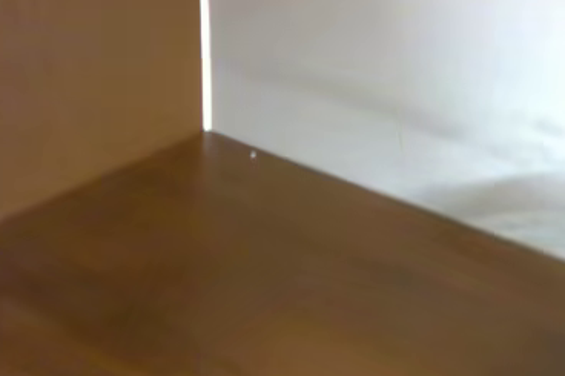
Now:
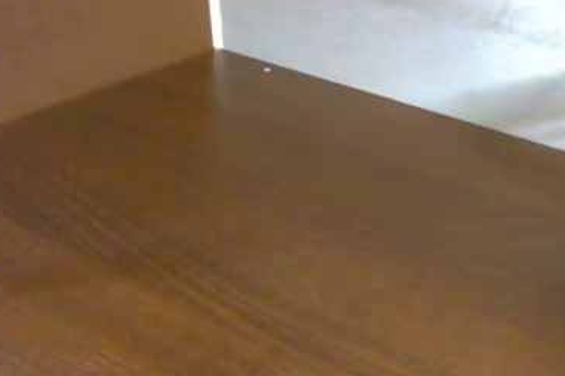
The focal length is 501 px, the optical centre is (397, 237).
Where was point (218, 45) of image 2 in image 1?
[207, 127]
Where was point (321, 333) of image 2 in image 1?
out of view
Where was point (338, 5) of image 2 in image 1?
[319, 105]
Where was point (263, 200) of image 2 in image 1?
[251, 288]
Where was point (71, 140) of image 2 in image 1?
[79, 226]
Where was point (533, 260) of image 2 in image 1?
[477, 347]
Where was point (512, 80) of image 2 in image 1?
[467, 180]
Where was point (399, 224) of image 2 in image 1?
[367, 313]
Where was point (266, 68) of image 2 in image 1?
[252, 153]
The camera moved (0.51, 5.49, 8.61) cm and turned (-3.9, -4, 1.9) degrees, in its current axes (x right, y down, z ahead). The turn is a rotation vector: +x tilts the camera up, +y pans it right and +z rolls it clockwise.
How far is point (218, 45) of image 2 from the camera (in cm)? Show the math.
Same point in image 1: (207, 127)
Lens distortion: small
With the camera's turn undone = (207, 127) rotated by (3.9, 4, -1.9) degrees = (239, 100)
Shift in y = 100 - 45 = 55 px
Pixels from centre = 100 - 237 = -137 px
Depth = (focal length * move down - pixels from centre * move ahead) / shift = (501 * 5.49 - (-137) * 8.61) / 55 = (2750.49 - (-1179.57)) / 55 = 3930.06 / 55 = 71.5 cm
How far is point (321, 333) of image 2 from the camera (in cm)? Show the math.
Same point in image 1: out of view, so can't triangulate
Depth by eye ≈ 33.2 cm
